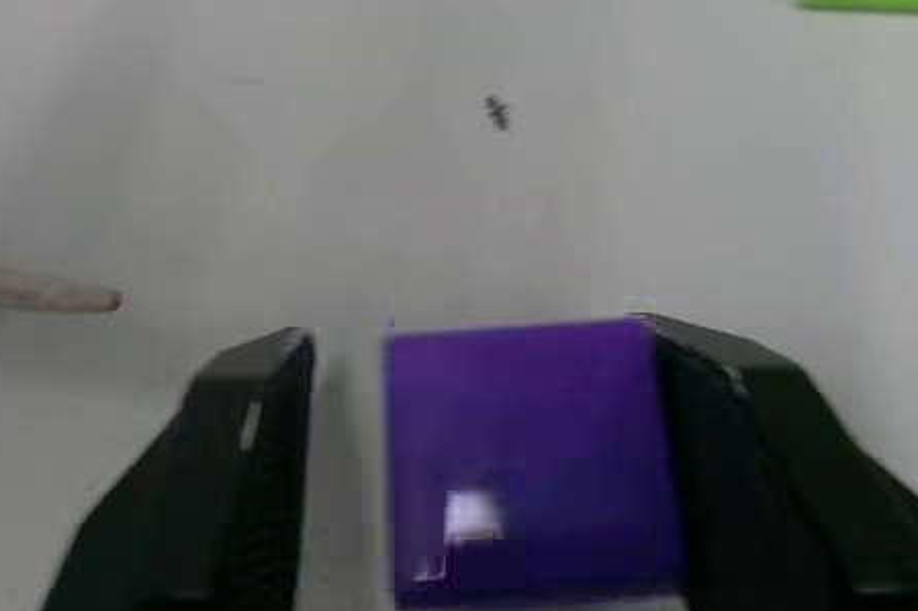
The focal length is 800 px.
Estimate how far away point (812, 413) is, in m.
0.070
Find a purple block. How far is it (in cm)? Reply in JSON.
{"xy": [526, 456], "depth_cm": 8.3}
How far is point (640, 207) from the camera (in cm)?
11.9
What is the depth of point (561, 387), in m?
0.084
